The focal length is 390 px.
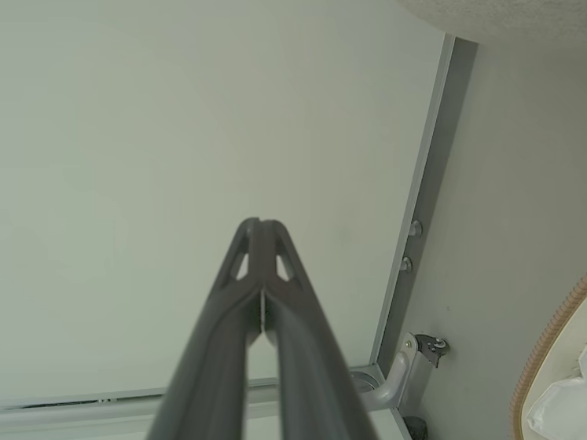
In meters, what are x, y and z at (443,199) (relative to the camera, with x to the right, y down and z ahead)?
(0.307, -0.044, 0.831)

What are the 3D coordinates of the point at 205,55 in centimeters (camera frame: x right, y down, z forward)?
(-13.9, -26.3, 58.9)

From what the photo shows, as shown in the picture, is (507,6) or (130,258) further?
(130,258)

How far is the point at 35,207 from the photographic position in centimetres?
65.5

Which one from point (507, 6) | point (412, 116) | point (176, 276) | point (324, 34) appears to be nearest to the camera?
point (507, 6)

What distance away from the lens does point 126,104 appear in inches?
23.67

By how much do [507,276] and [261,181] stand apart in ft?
1.457

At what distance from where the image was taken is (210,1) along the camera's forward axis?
551 millimetres

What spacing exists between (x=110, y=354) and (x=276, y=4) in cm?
81.6

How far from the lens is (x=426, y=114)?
0.715 metres

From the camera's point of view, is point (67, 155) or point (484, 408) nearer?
point (67, 155)

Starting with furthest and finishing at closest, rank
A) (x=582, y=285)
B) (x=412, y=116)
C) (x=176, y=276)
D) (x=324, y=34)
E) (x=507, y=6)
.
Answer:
(x=176, y=276) > (x=412, y=116) > (x=324, y=34) > (x=582, y=285) > (x=507, y=6)

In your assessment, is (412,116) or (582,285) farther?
(412,116)

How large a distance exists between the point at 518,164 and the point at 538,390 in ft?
1.118

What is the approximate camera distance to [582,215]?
0.537 metres

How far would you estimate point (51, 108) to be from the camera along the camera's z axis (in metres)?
0.579

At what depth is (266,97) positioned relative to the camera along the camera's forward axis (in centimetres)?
64.1

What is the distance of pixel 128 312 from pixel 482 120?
31.29 inches

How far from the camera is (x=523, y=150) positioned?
623mm

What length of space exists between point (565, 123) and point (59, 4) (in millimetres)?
739

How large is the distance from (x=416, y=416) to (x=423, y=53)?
0.823m

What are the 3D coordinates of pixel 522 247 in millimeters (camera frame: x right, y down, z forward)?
(354, 41, 640)

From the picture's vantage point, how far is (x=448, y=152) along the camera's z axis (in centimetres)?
80.6
